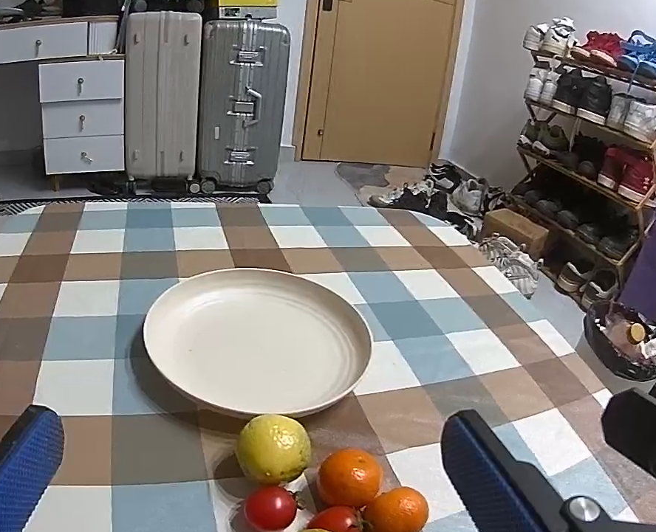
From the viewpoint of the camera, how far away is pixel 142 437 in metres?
0.288

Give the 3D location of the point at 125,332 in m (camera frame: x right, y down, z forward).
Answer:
(-0.183, 0.061, 0.382)

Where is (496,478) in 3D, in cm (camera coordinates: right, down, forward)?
(3.8, 4.5, 8.5)

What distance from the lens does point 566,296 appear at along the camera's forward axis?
1622 mm

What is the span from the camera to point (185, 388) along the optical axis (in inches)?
12.02

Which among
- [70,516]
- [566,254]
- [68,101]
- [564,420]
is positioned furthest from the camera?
[566,254]

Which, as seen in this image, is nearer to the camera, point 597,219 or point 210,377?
point 210,377

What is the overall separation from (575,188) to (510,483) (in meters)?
1.974

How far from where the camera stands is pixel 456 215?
1.816 meters

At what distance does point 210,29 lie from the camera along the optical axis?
1572 mm

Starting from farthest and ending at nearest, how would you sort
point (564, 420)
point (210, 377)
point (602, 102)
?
point (602, 102), point (564, 420), point (210, 377)

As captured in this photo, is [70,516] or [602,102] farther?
[602,102]

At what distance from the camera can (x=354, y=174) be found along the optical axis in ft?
8.109

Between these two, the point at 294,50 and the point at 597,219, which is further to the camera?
the point at 294,50

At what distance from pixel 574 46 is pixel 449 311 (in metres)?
1.597

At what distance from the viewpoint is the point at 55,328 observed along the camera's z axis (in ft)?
1.193

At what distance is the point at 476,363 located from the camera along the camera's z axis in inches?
17.18

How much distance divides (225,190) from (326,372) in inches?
64.15

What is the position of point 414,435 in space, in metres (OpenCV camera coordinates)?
(0.072, 0.133, 0.341)

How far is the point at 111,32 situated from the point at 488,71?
1982 millimetres

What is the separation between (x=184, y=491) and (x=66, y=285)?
279 millimetres

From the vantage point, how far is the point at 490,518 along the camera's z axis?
8.4cm

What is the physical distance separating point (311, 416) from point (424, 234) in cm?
42.5
